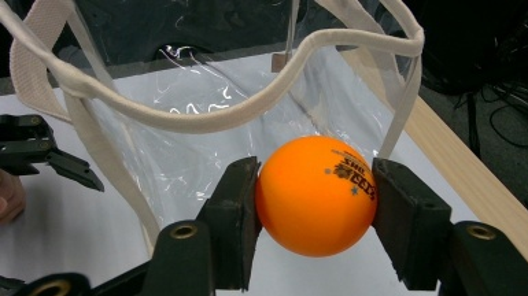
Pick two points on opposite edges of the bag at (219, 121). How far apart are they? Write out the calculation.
Real span ≈ 20.8 cm
Edge pixels: (67, 121), (405, 121)
Span in the image = 405 − 67 = 338 px
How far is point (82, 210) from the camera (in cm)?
29.9
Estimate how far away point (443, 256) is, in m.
0.07
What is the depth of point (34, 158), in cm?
21.8
